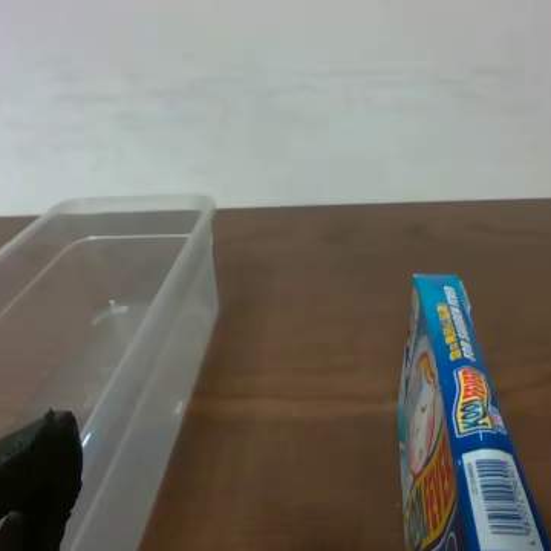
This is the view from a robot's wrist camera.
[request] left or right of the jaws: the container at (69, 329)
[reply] left
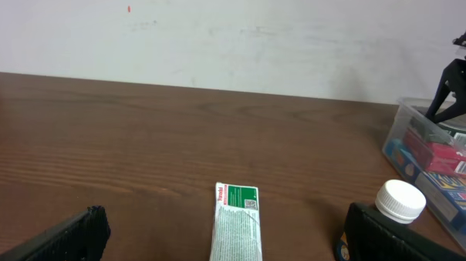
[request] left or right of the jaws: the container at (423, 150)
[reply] right
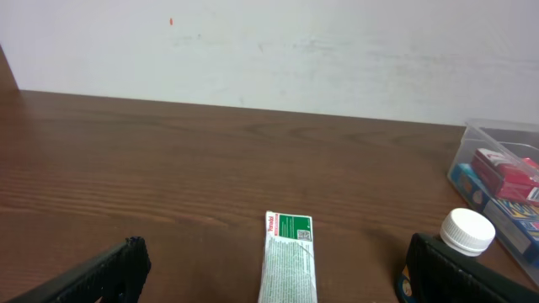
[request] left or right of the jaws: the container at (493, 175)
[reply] right
